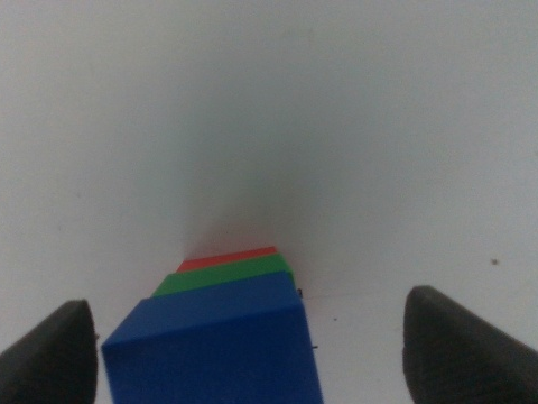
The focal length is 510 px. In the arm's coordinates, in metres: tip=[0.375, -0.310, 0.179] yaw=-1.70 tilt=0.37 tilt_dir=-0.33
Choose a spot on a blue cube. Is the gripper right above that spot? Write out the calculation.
Blue cube: pixel (211, 348)
Spot straight below the gripper: (229, 264)
Gap right in the image ≈ -0.010 m
Gap up in the image ≈ -0.015 m
Image right, in the arm's axes = (cos(yaw), sin(yaw)) = (cos(-1.70), sin(-1.70)) = (-0.129, -0.992)
Image up, in the arm's axes = (-sin(yaw), cos(yaw)) = (0.992, -0.129)
Move = gap right * image right + gap up * image up = -0.010 * (-0.129, -0.992) + (-0.015) * (0.992, -0.129) = (-0.014, 0.012) m
Target = tip + move = (0.375, -0.310) + (-0.014, 0.012) = (0.361, -0.298) m
Distance to move = sqrt((-0.014)^2 + 0.012^2) = 0.018 m
Lined up (within 0.02 m)? 0.018 < 0.02, so yes
